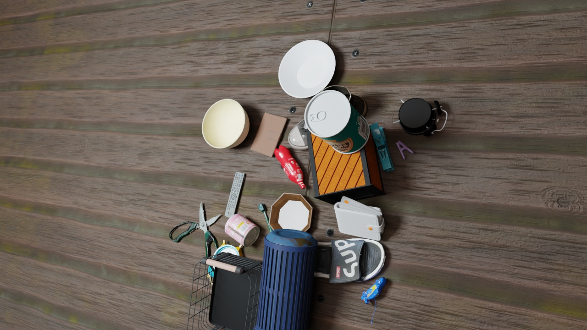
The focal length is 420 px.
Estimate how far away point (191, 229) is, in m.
1.257
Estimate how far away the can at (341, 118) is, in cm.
91.1
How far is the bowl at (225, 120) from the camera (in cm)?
125.7
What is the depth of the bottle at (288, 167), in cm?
115.8
